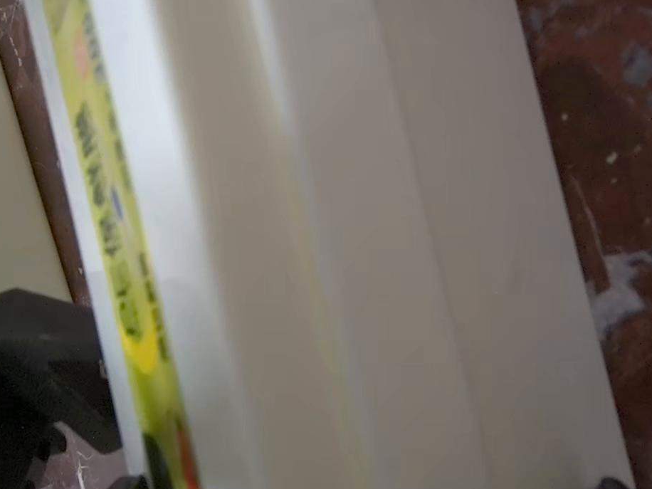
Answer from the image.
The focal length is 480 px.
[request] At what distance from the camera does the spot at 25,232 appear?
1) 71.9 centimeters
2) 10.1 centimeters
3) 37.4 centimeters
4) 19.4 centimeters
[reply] 3) 37.4 centimeters
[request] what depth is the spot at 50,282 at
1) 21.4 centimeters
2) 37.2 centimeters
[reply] 2) 37.2 centimeters
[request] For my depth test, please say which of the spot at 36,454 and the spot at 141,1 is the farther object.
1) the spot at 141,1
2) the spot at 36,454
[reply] 2) the spot at 36,454
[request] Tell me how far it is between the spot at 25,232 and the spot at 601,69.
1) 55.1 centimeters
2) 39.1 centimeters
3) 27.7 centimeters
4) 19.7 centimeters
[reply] 2) 39.1 centimeters
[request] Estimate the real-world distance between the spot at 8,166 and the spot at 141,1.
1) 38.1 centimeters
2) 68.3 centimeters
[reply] 1) 38.1 centimeters
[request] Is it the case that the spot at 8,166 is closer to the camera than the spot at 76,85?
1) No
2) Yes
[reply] 1) No
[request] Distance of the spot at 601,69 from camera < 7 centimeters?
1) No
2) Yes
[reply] 1) No
